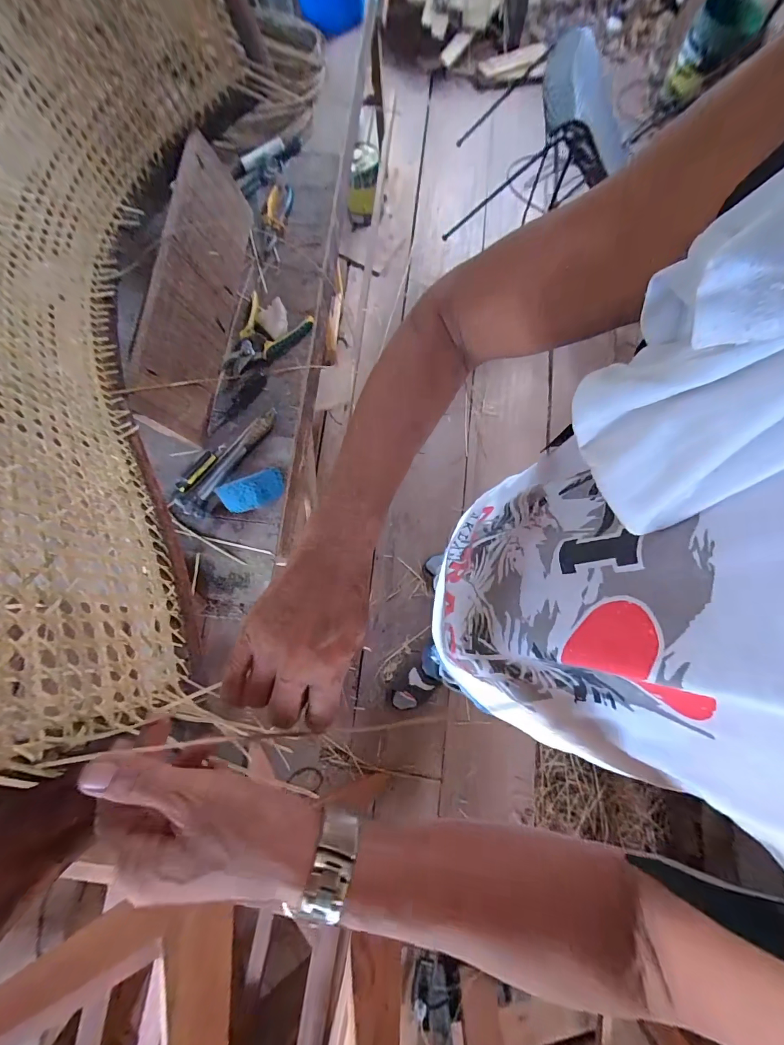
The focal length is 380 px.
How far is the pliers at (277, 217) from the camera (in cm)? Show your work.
Opposite edges: (284, 182), (267, 247)
Actual span parallel to the image plane ≈ 13.7 cm
Span in the image = √((284 - 267)² + (247 - 182)²) = 67 px
Depth = focal length × actual span / span in the image = 380 × 13.7 / 67 = 77.7 cm
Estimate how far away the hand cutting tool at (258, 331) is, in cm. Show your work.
Opposite edges: (273, 299), (243, 374)
Actual span parallel to the image plane ≈ 15.2 cm
Span in the image = √((273 - 243)² + (374 - 299)²) = 81 px
Depth = focal length × actual span / span in the image = 380 × 15.2 / 81 = 71.3 cm
